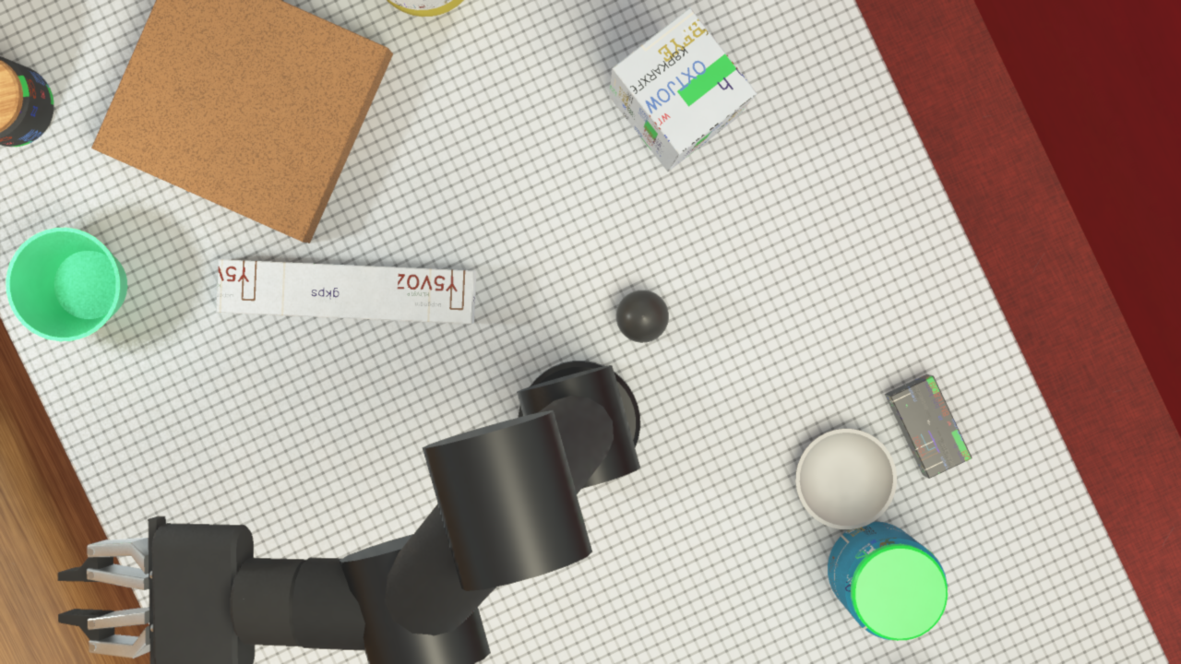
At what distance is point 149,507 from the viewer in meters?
1.61

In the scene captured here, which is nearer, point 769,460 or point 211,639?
point 211,639

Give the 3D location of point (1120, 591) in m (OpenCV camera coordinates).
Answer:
(0.433, 0.212, 1.615)

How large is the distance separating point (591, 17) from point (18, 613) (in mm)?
643

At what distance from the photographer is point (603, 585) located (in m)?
1.61

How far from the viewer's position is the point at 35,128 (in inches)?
61.92

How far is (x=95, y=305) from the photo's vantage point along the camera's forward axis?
1.61 m

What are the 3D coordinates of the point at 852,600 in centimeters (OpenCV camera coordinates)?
(19.6, 20.1, 148.0)

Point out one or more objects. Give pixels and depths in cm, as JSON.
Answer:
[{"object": "box", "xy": [244, 106], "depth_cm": 156.4}]

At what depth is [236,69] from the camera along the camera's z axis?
1.56 meters

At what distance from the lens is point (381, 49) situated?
1.56 metres

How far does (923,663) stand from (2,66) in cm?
86.8

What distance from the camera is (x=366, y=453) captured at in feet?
5.29

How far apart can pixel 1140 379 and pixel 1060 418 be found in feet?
0.34

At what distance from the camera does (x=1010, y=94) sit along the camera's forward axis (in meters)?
2.29

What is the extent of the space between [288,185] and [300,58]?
3.98 inches

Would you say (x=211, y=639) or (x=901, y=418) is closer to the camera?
(x=211, y=639)
